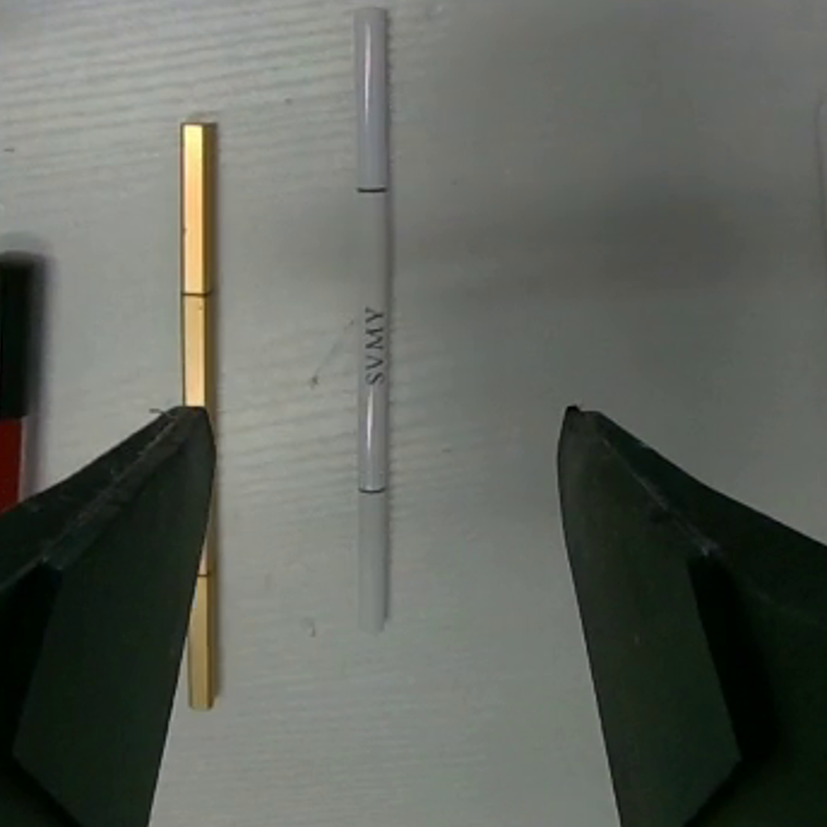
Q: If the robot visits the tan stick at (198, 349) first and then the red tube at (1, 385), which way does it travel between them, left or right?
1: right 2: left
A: 2: left
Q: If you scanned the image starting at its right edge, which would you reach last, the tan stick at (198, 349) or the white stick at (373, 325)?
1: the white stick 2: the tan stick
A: 2: the tan stick
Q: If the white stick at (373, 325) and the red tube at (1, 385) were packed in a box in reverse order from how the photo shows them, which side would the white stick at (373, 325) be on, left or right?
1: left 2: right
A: 1: left
